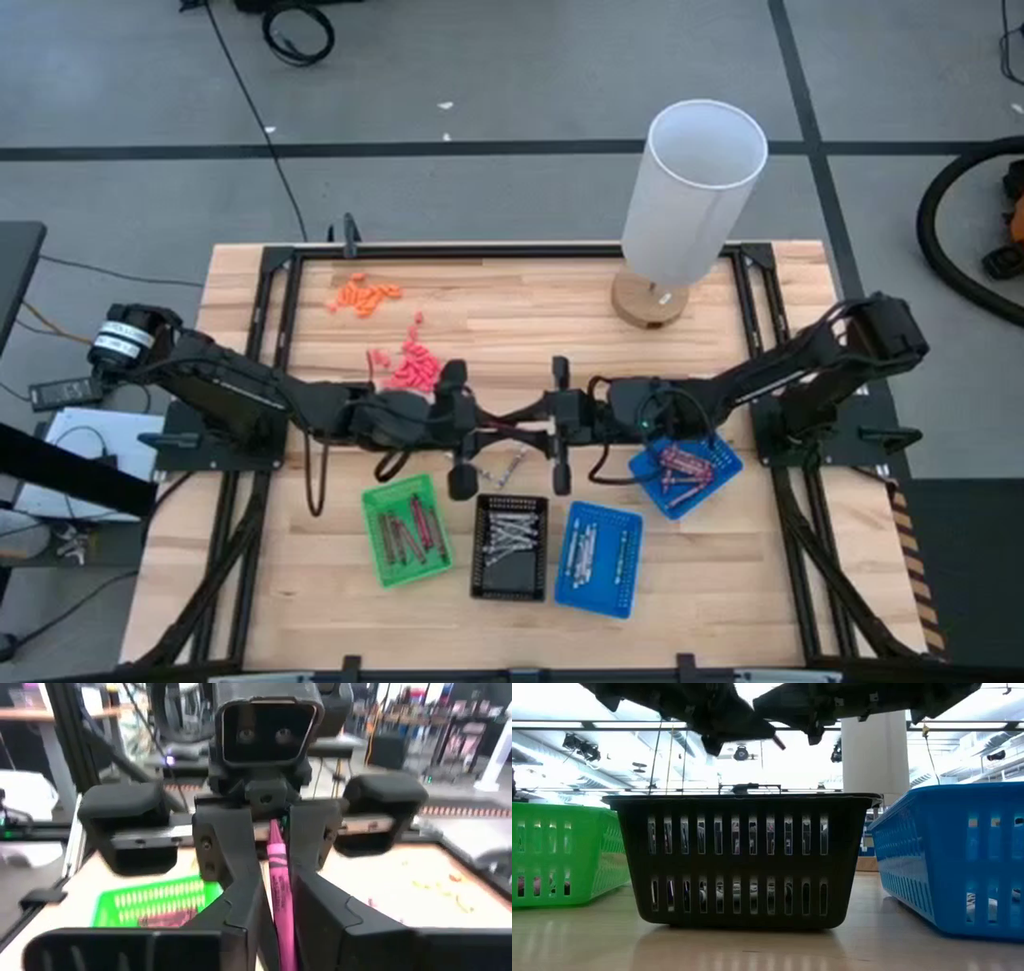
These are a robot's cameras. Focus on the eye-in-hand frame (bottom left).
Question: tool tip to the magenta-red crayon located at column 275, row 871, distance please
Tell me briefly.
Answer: Straight-line range from the fingertips to the magenta-red crayon located at column 275, row 871: 0.3cm.

